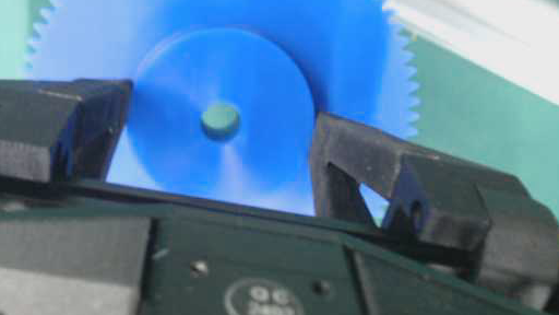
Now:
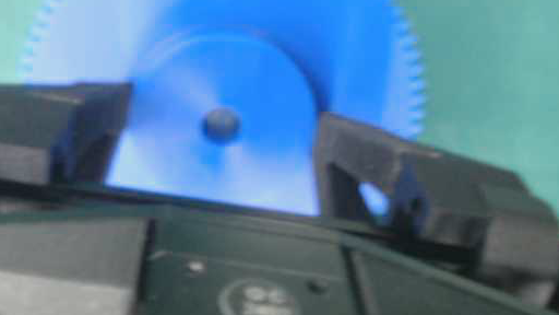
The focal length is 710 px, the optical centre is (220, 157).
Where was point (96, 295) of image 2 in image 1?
moved
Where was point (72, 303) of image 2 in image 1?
moved
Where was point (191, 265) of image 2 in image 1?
moved
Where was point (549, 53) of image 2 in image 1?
out of view
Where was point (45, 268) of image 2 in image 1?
moved
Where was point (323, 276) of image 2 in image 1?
moved
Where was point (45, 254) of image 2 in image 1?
moved
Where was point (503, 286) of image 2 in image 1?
on the gripper
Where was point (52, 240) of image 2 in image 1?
moved
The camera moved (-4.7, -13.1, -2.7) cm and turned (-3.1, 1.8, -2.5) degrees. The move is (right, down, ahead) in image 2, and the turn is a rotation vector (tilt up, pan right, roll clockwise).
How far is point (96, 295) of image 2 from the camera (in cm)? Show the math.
Same point in image 1: it moved, so can't triangulate
Depth by eye ≈ 9.2 cm
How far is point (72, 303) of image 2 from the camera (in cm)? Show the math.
Same point in image 1: it moved, so can't triangulate
Depth by eye ≈ 9.2 cm
